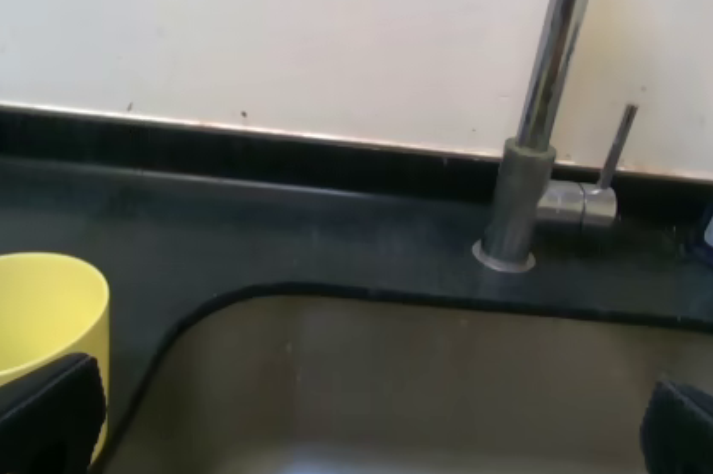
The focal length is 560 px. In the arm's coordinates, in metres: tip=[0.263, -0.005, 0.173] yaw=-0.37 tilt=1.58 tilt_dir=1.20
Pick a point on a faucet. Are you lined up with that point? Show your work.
Faucet: at (546, 113)
Spot straight below the gripper: below the image
Offset right in the image ≈ 0.119 m
Offset up in the image ≈ 0.304 m
Image right, in the arm's axes = (cos(yaw), sin(yaw)) = (cos(-0.37), sin(-0.37)) = (0.932, -0.362)
Image up, in the arm's axes = (-sin(yaw), cos(yaw)) = (0.362, 0.932)
Move = offset right * image right + offset up * image up = 0.119 * (0.932, -0.362) + 0.304 * (0.362, 0.932) = (0.221, 0.240) m
New position = tip + move = (0.263, -0.005) + (0.221, 0.240) = (0.484, 0.235) m
Distance to move = sqrt(0.221^2 + 0.240^2) = 0.326 m
Lined up (within 0.02 m)? 0.326 >= 0.02, so no
